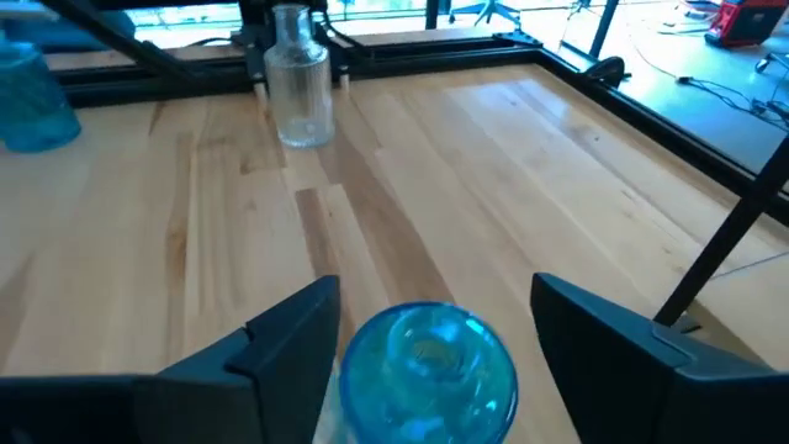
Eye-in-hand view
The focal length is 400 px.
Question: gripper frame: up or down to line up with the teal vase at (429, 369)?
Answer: down

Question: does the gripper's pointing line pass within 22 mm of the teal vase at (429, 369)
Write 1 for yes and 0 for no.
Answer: 0

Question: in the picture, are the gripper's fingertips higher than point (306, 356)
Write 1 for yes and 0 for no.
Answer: 1

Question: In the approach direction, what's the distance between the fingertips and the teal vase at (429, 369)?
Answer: 24 mm

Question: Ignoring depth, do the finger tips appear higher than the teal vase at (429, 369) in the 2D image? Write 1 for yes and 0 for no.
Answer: 1

